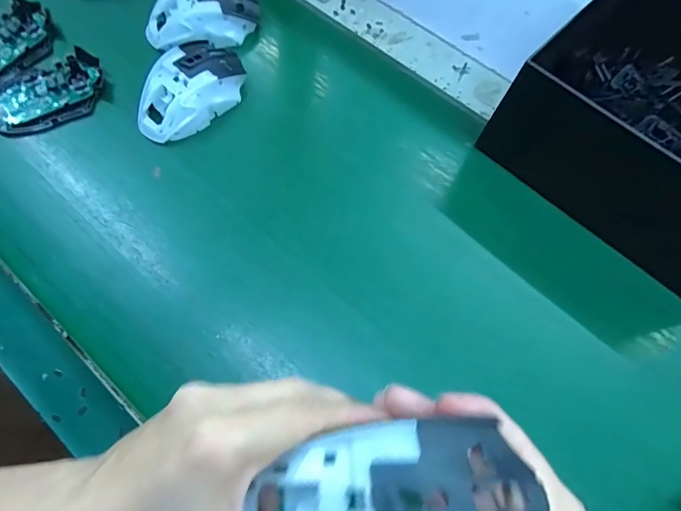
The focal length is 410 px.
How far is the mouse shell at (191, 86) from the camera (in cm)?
38.5
